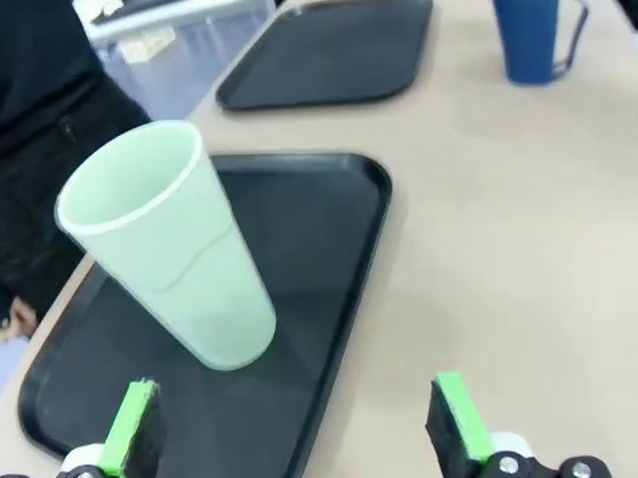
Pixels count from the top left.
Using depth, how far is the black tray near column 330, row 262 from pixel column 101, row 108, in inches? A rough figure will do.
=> 16 inches
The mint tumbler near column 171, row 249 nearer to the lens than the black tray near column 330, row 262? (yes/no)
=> yes
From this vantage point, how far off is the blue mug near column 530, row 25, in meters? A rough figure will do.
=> 0.42 meters
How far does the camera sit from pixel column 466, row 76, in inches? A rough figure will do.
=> 20 inches
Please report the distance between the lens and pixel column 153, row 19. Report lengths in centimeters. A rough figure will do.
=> 112 centimeters
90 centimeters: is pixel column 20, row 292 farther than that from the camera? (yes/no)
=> no
